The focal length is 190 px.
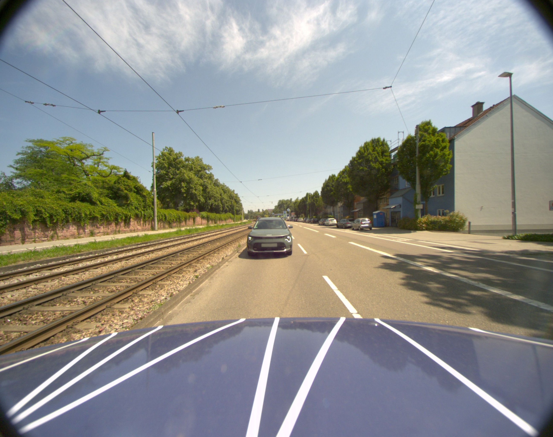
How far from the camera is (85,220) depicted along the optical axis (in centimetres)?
1442

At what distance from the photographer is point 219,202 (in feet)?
196

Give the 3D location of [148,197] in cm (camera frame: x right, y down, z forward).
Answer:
(-1481, -269, 2225)

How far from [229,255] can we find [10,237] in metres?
12.2

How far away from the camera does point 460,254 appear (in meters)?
8.43

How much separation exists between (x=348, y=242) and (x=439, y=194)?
1716cm

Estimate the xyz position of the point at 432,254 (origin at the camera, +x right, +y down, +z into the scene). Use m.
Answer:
(6.50, 1.42, 8.14)

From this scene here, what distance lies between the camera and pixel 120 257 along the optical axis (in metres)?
9.25

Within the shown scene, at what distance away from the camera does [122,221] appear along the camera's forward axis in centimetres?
1841

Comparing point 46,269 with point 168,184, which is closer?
point 46,269

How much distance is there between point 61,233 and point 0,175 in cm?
7300

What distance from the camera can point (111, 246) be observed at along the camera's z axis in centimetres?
1038

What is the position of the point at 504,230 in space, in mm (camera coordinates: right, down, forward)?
(22827, 1017, 19575)

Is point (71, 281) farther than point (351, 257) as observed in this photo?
No

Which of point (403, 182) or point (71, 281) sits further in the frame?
point (403, 182)

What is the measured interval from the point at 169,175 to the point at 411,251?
135 ft

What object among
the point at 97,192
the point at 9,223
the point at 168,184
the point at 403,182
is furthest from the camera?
the point at 168,184

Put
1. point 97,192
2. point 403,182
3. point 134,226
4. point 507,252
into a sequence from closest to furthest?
1. point 507,252
2. point 97,192
3. point 134,226
4. point 403,182

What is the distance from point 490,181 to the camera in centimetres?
1946

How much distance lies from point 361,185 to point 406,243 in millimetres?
18733

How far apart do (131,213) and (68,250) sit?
11324 millimetres

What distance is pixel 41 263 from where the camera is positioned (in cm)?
710

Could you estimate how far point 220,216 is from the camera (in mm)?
54028
